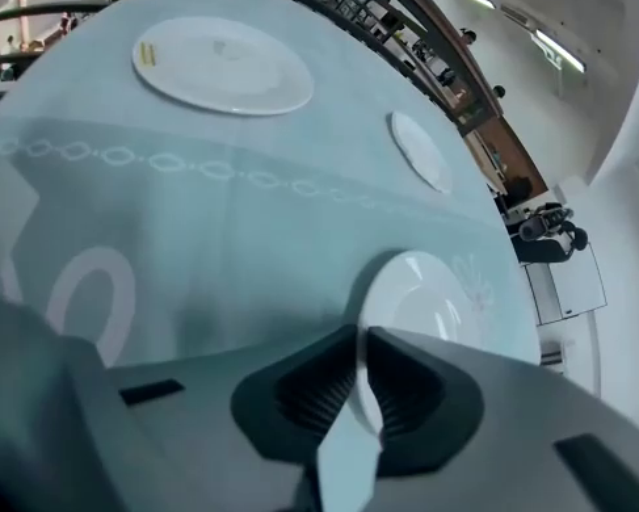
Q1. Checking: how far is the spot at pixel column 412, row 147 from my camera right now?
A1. 23 centimeters

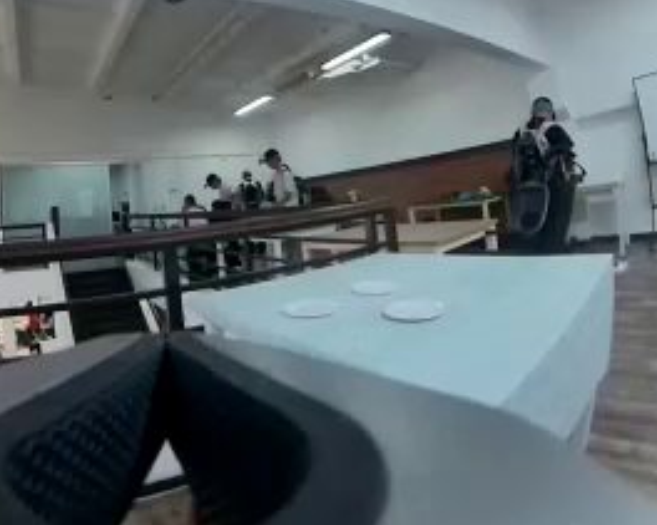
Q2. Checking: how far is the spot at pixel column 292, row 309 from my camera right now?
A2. 111 centimeters

